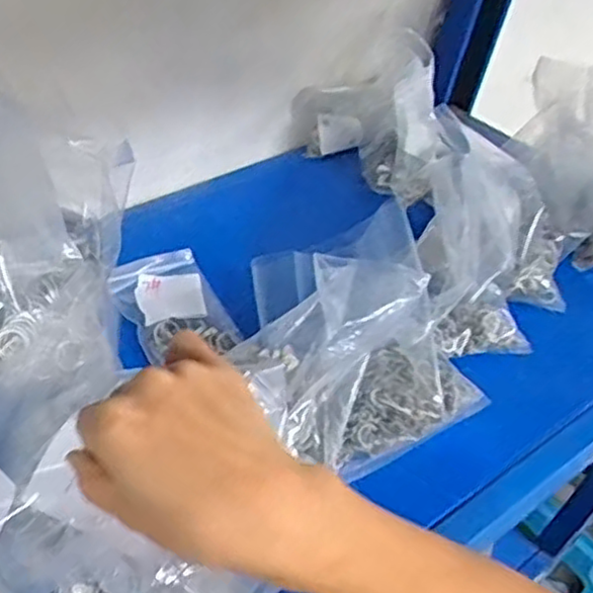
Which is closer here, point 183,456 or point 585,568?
point 183,456

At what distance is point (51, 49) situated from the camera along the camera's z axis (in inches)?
20.38

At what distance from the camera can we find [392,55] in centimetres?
73.7

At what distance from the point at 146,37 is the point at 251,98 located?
0.145 metres

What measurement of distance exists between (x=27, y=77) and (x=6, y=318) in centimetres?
18.7

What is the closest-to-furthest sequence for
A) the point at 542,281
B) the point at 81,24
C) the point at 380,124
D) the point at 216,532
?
the point at 216,532 < the point at 81,24 < the point at 542,281 < the point at 380,124

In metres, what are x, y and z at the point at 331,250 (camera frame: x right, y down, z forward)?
(0.025, -0.035, 0.569)

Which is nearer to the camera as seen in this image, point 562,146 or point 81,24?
point 81,24

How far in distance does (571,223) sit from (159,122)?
1.199 feet

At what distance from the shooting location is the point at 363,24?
2.476 ft

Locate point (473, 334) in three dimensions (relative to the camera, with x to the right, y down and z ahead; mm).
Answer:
(129, 29, 568)

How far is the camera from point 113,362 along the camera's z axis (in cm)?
49.2

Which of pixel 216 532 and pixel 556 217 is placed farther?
pixel 556 217

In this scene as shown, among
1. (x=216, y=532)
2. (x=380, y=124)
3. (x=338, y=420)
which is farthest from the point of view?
(x=380, y=124)

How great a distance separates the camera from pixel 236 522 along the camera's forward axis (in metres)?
0.263

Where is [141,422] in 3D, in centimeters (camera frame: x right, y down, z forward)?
(-6.0, 4.8, 26.7)

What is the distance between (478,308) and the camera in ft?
1.935

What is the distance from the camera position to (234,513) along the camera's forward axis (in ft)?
0.864

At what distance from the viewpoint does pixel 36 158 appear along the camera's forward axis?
51.6cm

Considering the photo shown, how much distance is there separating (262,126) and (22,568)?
19.72 inches

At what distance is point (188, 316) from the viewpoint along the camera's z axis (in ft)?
1.758

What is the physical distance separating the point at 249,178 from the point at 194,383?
0.468 meters

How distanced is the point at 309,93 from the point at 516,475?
0.407 meters
